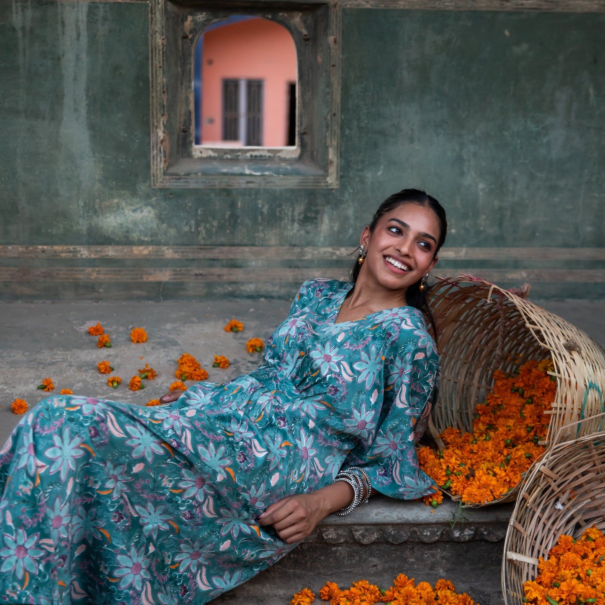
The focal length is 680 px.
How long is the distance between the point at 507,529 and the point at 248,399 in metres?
0.93

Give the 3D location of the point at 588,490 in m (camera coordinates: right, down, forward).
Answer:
(0.98, 0.64, 2.33)

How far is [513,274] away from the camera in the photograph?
218 inches

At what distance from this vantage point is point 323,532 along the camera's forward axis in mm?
2426

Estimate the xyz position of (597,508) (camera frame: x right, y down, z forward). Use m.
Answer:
(1.02, 0.71, 2.36)

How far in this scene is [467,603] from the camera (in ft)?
7.67

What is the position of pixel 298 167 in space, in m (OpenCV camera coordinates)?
(-0.03, -1.08, 5.43)

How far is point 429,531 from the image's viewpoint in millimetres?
2477

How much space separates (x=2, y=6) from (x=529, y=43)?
3.91 meters

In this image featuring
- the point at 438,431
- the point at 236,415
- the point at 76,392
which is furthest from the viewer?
the point at 76,392

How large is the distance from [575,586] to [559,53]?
4403mm

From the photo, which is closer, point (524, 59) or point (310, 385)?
point (310, 385)

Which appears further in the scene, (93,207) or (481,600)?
(93,207)

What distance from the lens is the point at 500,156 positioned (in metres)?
5.39

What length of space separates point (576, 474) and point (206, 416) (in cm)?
125

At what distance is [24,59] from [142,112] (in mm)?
909

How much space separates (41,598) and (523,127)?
190 inches

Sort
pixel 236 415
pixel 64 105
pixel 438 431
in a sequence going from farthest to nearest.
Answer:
pixel 64 105 → pixel 438 431 → pixel 236 415

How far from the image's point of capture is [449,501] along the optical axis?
8.28 feet

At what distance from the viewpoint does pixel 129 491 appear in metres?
1.91

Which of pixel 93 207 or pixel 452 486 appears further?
pixel 93 207

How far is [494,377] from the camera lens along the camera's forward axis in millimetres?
3152

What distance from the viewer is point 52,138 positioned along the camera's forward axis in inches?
202
